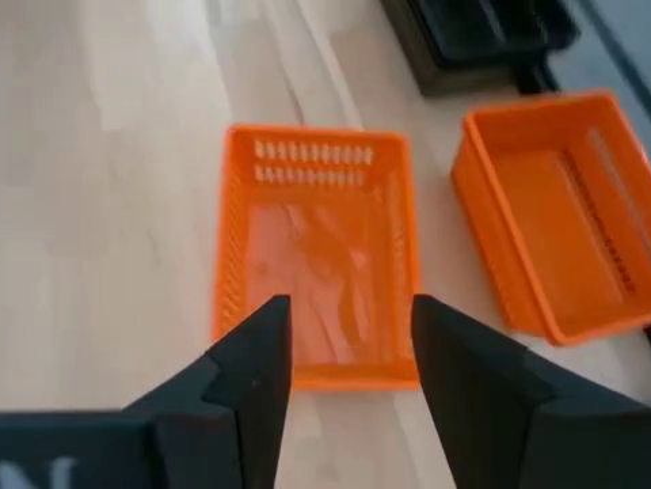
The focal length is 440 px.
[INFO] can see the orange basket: yep
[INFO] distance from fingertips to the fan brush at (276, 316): no fan brush in this image
